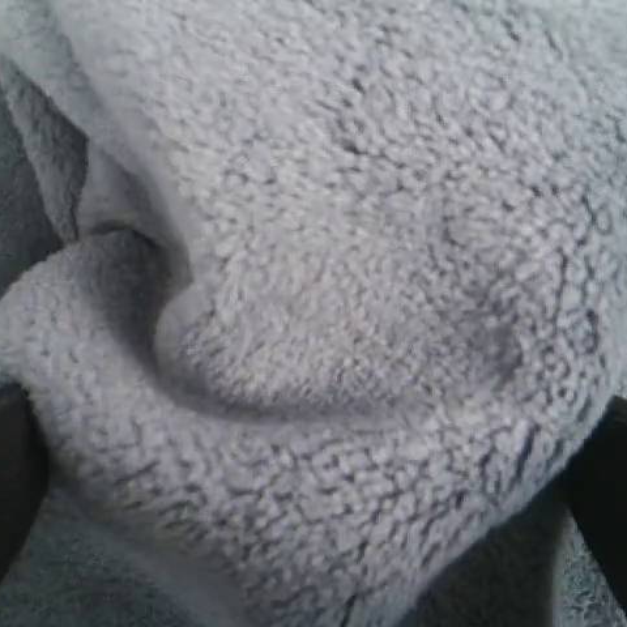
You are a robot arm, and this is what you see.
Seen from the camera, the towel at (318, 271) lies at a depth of 8.9 centimeters.
